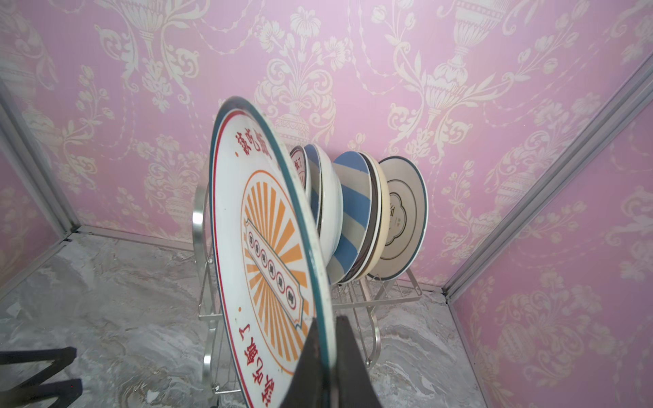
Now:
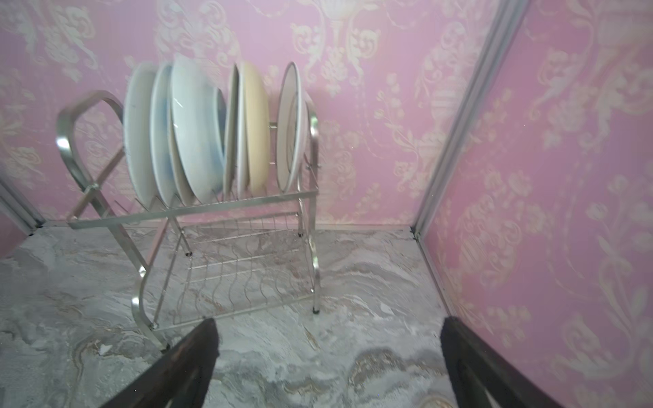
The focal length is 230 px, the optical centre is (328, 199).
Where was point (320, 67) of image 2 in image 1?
[406, 143]
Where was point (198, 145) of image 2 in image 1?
[330, 247]
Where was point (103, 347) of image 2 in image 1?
[150, 393]
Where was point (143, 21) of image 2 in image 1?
[250, 74]
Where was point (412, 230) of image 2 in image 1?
[444, 292]
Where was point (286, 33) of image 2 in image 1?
[384, 109]
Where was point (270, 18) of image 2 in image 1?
[373, 95]
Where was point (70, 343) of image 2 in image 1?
[115, 384]
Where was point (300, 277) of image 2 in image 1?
hidden
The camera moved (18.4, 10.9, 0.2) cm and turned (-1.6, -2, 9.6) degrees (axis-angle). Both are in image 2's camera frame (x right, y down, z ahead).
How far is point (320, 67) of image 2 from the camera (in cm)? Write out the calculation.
Same point in image 1: (406, 143)
Lens distortion: small, but non-square pixels can throw off triangulation
Depth ≈ 49.6 cm
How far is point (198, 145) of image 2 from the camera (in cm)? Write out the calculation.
Same point in image 1: (330, 247)
Lens distortion: small
Corrected for the turn = (330, 247) rotated by (1.6, 2, -9.6) degrees = (345, 239)
Parallax in x = 345 - 198 = 147 px
Pixels from centre = 345 - 328 = 17 px
Depth = (focal length × move right - pixels from centre × move ahead) / parallax = (230 × 18.4 - 17 × 0.2) / 147 = (4232 - 3.4) / 147 = 4228.6 / 147 = 28.8 cm
